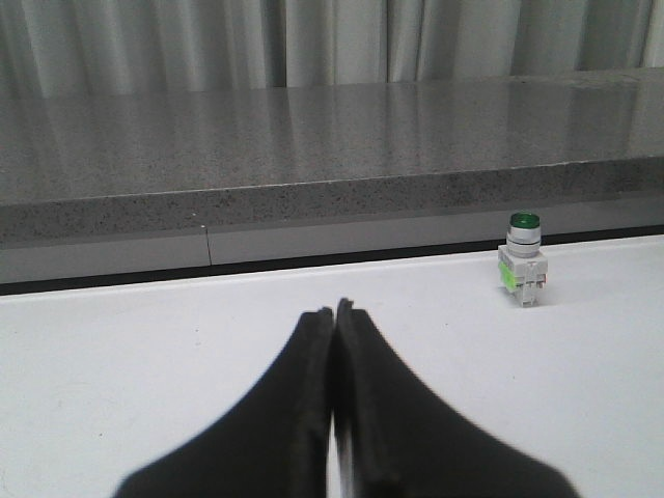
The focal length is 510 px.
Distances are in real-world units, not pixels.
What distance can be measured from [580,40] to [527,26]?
123 mm

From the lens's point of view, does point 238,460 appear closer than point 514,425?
Yes

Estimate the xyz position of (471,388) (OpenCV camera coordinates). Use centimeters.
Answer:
(10.0, 11.7, 36.9)

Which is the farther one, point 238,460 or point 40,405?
point 40,405

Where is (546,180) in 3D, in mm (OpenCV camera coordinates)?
(220, -48, 529)

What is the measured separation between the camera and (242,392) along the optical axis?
1.222 ft

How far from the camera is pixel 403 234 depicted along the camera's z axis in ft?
1.808

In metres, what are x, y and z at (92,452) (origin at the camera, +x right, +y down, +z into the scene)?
(-0.153, 0.144, 0.327)

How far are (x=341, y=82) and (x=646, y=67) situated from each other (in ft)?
2.246

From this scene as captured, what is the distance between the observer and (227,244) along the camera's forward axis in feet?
1.735

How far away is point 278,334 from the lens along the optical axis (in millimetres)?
436

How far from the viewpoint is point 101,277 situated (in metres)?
0.523

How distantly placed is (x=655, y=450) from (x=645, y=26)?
1.135 meters

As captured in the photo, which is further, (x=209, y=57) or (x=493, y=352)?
(x=209, y=57)

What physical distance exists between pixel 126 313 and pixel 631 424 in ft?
1.349

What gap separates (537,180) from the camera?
20.76 inches

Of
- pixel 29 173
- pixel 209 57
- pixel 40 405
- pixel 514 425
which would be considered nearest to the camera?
pixel 514 425

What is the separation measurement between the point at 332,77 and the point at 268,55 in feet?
0.478

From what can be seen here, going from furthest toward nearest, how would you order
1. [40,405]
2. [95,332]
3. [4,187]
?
[4,187]
[95,332]
[40,405]

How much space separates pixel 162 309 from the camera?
477 mm

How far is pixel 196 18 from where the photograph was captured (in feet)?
3.324

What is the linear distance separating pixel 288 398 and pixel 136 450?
0.975 ft

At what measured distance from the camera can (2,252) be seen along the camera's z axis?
49.4 centimetres
